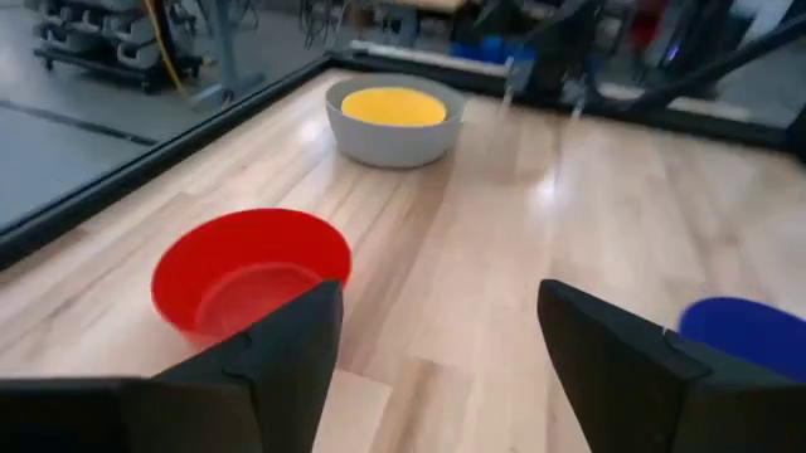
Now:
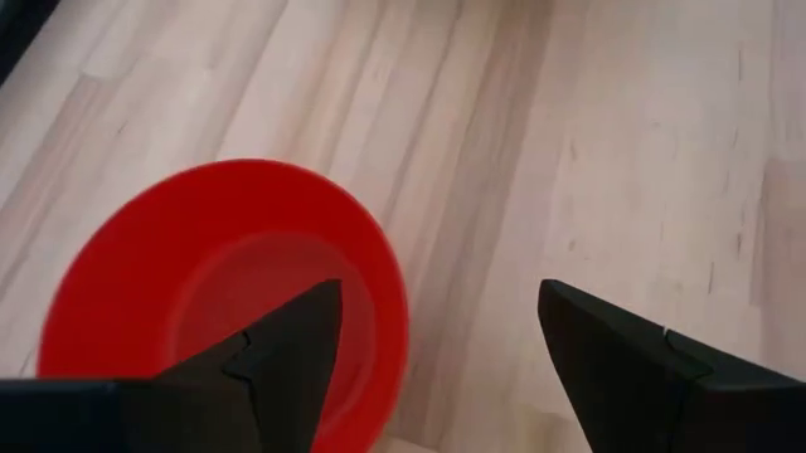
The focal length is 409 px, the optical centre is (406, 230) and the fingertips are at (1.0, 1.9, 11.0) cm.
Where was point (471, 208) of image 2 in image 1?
[392, 267]
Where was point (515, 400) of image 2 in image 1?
[406, 352]
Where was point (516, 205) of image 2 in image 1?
[417, 268]
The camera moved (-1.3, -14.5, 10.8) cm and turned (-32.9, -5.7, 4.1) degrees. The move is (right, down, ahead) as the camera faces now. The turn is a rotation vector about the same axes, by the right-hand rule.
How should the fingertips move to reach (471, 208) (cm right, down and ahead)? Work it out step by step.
Same point in image 1: (392, 267)
Lens distortion: small
Without the rotation = (392, 267) rotated by (32.9, 5.7, -4.1) degrees = (428, 14)
Parallax in y = 14 - 208 = -194 px
Pixels from centre = 14 - 230 = -216 px
Depth = (focal length * move down - pixels from centre * move ahead) / parallax = (409 * (-14.5) - (-216) * 10.8) / (-194) = (-5930.5 - (-2332.8)) / (-194) = -3597.7 / (-194) = 18.5 cm
Right of the camera = (x - centre x) * depth / focal length = (471 - 406) * 18.5 / 409 = 2.9 cm
Down from the camera = (y - centre y) * depth / focal length = (208 - 230) * 18.5 / 409 = -1.0 cm
Offset = (right, down, depth) - fingertips = (2.9, -1.0, 18.5) - (1.0, 1.9, 11.0) = (1.9, -2.9, 7.5) cm
If I closed now, would that point be between the fingertips? no
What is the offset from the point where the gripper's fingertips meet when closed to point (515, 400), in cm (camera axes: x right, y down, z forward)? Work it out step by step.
Same point in image 1: (406, 352)
Lens distortion: small
Without the rotation = (406, 352) rotated by (32.9, 5.7, -4.1) degrees = (448, 109)
Parallax in y = 109 - 400 = -291 px
Pixels from centre = 109 - 230 = -121 px
Depth = (focal length * move down - pixels from centre * move ahead) / parallax = (409 * (-14.5) - (-121) * 10.8) / (-291) = (-5930.5 - (-1306.8)) / (-291) = -4623.7 / (-291) = 15.9 cm
Right of the camera = (x - centre x) * depth / focal length = (515 - 406) * 15.9 / 409 = 4.2 cm
Down from the camera = (y - centre y) * depth / focal length = (400 - 230) * 15.9 / 409 = 6.6 cm
Offset = (right, down, depth) - fingertips = (4.2, 6.6, 15.9) - (1.0, 1.9, 11.0) = (3.2, 4.7, 4.9) cm
If I closed now, would that point be between the fingertips? no
